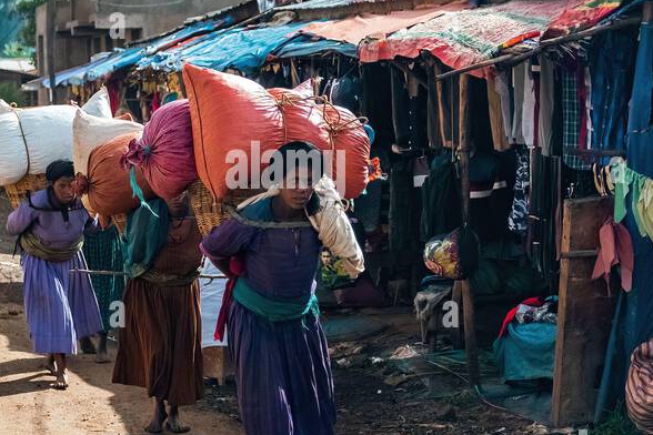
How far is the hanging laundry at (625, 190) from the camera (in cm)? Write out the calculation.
Endpoints: (619, 157), (624, 221)
Actual size ~ 36.3 cm
Size in the image = sqrt((624 - 619)**2 + (221 - 157)**2) = 64 px
Focal length ~ 1320 px
Distance = focal length * actual size / size in the image = 1320 * 36.3 / 64 = 748.7 cm
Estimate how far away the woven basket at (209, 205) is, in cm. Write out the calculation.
Endpoints: (193, 182), (217, 226)
Actual size ~ 29.3 cm
Size in the image = sqrt((217 - 193)**2 + (226 - 182)**2) = 50 px
Distance = focal length * actual size / size in the image = 1320 * 29.3 / 50 = 773.5 cm
